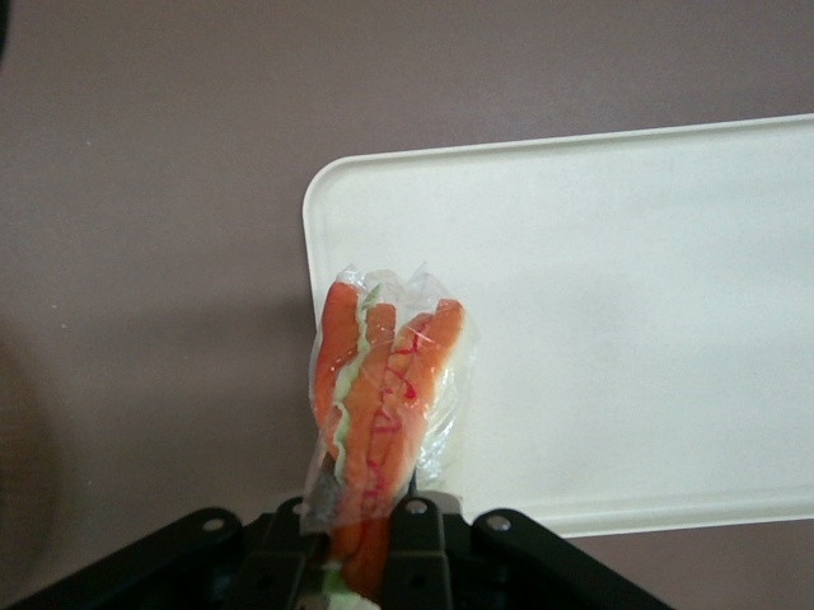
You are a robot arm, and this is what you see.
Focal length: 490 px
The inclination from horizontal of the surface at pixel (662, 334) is 0 deg.
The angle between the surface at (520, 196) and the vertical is 90 deg.
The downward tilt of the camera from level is 81 deg.
